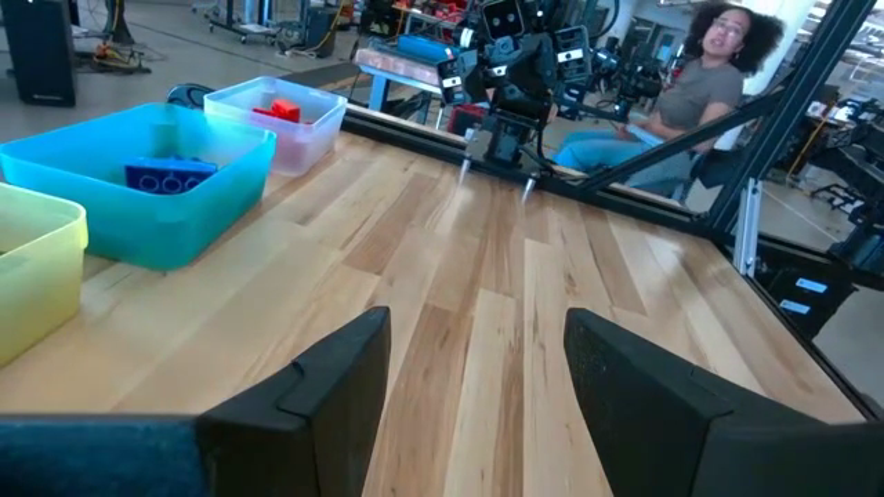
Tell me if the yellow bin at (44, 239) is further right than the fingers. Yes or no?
no
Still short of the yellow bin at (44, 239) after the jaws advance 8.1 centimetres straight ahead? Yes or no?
yes
